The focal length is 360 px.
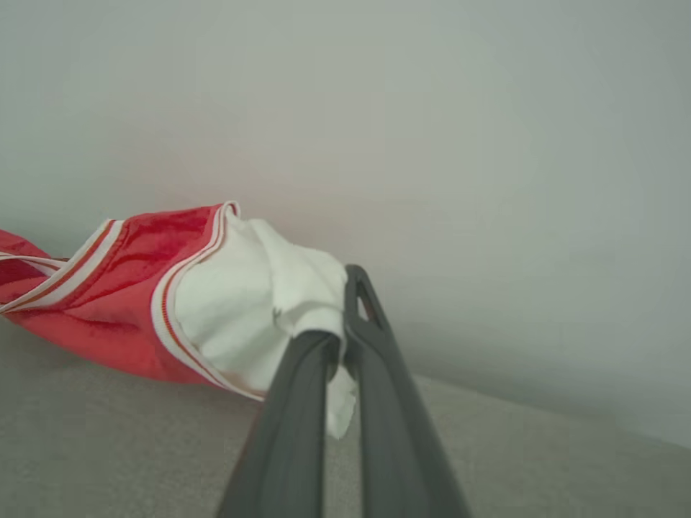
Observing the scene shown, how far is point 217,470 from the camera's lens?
0.238 m

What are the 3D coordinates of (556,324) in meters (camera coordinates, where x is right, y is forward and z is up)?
(0.243, 0.406, -0.075)

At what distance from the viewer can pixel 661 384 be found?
0.421 metres

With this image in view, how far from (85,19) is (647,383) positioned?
74.4cm

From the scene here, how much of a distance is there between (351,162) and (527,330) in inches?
11.39

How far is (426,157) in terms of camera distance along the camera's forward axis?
12.83 inches

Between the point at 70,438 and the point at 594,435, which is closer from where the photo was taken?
the point at 70,438

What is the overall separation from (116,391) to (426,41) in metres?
0.375

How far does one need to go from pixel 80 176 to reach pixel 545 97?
1.777ft

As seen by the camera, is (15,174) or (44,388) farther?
(15,174)

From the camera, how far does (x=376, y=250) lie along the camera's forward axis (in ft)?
1.326

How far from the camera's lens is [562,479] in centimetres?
25.3

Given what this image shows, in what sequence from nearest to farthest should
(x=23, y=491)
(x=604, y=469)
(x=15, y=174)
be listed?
(x=23, y=491), (x=604, y=469), (x=15, y=174)

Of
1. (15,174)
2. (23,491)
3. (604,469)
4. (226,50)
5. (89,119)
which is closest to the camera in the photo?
(23,491)

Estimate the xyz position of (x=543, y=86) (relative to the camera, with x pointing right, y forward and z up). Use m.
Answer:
(0.154, 0.271, 0.135)

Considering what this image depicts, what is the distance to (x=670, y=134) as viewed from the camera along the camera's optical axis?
0.875ft

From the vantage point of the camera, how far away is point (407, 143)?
323mm

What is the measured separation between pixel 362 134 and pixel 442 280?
0.188 metres

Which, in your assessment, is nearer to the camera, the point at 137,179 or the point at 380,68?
the point at 380,68

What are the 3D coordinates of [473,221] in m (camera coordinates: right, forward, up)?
(0.128, 0.353, 0.038)

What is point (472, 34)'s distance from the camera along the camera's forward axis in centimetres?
26.2

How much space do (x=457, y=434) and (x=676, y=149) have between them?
285 millimetres

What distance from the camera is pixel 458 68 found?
0.278 meters
